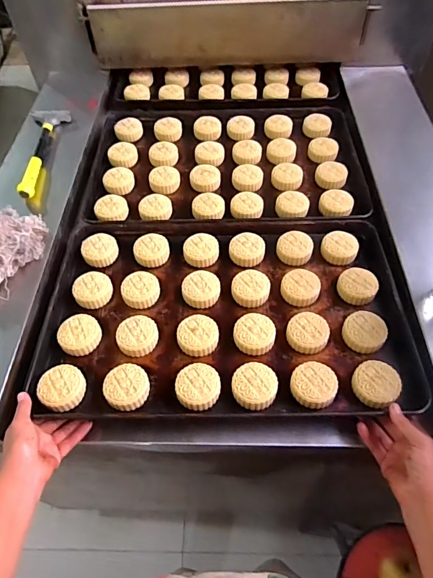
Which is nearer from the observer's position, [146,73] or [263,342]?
[263,342]

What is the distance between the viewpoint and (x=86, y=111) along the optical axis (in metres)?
1.11

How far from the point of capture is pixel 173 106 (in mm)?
1089

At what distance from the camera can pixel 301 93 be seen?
1091 mm

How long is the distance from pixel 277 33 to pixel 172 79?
304mm

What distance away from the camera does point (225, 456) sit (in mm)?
705

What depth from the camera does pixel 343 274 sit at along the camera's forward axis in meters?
0.71

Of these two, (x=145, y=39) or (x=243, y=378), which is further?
(x=145, y=39)

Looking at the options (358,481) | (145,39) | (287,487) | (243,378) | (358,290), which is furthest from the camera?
(287,487)

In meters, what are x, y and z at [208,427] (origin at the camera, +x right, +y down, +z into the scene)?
(-0.012, 0.213, 0.604)

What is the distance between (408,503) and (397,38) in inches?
44.03

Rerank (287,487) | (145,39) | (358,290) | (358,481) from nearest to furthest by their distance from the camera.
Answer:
(358,290) < (358,481) < (145,39) < (287,487)

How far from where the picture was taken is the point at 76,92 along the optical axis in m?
1.11

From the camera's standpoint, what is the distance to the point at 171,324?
694 mm

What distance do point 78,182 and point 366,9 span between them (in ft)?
2.65

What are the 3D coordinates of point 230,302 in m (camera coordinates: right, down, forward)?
(0.025, 0.025, 0.721)

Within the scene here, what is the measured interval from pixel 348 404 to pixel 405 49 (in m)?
1.00

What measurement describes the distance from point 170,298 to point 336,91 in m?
0.74

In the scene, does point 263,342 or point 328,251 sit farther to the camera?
point 328,251

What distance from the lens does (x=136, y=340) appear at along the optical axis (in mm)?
642

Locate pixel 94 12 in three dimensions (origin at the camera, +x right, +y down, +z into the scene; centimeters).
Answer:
(-30.4, -68.6, 102.0)

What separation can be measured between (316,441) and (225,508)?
0.89m

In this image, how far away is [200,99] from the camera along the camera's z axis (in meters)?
1.08
